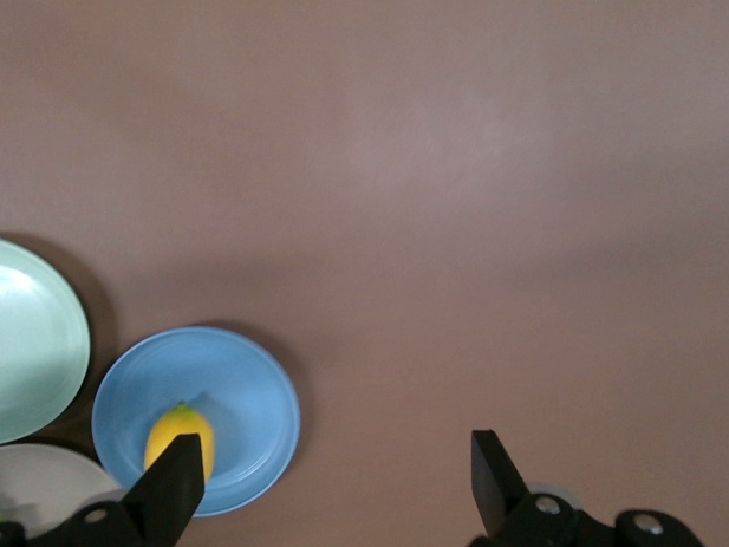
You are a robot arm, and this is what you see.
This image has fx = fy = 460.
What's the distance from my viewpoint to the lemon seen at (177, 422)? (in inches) around 16.9 inches
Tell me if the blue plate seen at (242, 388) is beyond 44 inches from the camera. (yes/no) no
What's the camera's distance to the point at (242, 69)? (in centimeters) around 43.5 centimeters
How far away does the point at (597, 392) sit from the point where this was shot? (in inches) around 20.3 inches
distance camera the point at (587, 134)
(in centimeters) around 47.3 centimeters
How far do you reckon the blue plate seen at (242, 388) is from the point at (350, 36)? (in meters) around 0.364 meters
